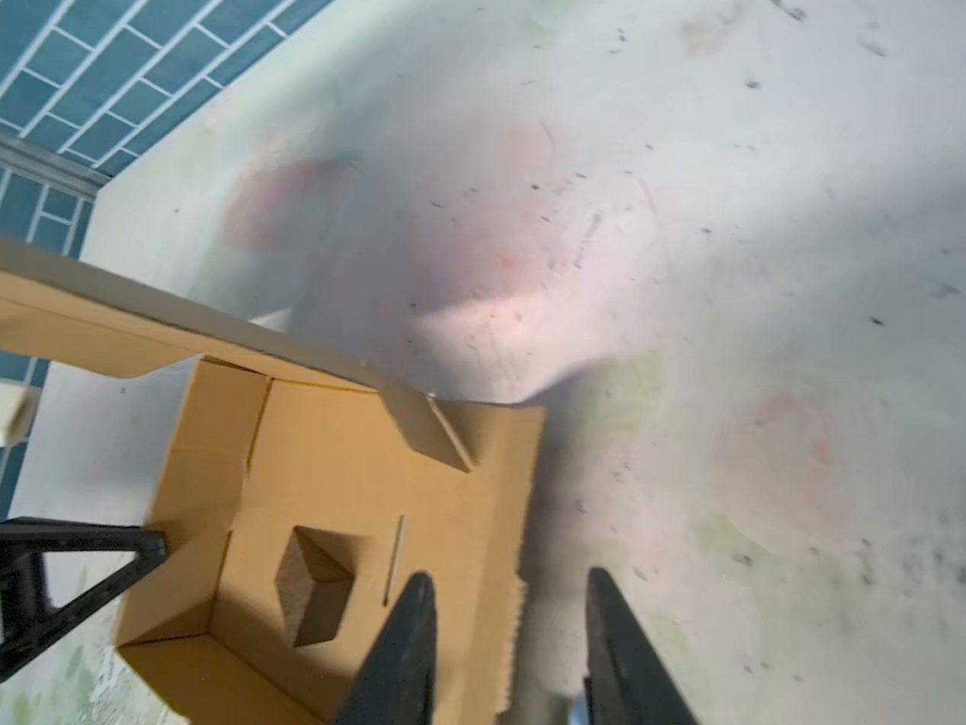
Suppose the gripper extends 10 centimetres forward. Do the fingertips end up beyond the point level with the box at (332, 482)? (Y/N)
N
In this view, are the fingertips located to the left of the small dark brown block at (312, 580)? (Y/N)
N
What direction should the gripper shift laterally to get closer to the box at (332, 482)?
Left
